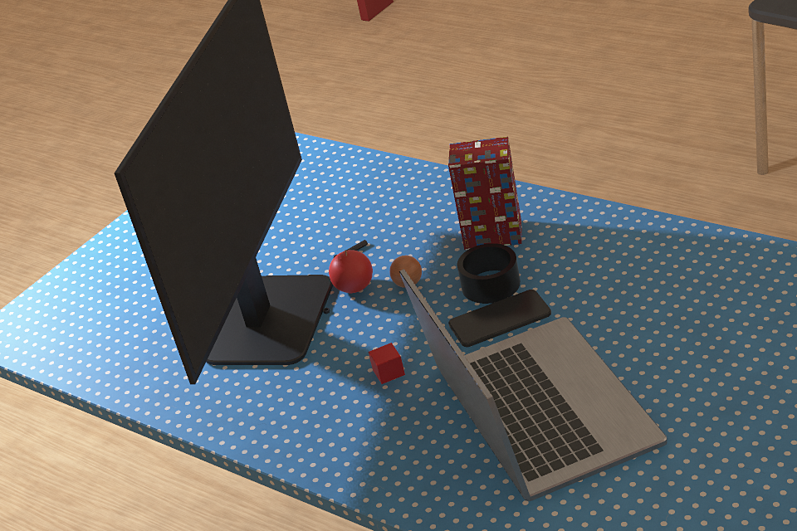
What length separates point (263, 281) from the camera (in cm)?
229.5

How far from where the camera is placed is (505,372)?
6.542 ft

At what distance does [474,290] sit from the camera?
7.044 ft

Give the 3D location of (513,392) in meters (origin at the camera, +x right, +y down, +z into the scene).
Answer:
(0.164, 0.181, 1.958)

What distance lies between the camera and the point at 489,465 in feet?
6.128

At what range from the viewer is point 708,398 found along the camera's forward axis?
6.212ft

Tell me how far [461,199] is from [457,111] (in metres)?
1.804

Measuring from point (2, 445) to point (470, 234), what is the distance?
4.694 ft

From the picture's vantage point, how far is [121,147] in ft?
13.740

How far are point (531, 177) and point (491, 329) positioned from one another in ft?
5.257

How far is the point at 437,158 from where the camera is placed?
12.469ft

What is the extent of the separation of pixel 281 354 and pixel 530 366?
396 millimetres

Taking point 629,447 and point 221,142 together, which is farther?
point 221,142

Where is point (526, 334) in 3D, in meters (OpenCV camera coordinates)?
(0.192, 0.104, 2.056)

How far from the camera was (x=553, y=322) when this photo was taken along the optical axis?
2.068m

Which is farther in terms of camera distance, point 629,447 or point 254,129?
point 254,129

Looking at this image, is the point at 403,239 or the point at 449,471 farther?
the point at 403,239

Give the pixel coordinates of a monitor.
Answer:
(222, 202)

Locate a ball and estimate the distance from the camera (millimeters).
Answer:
(409, 266), 2193 millimeters
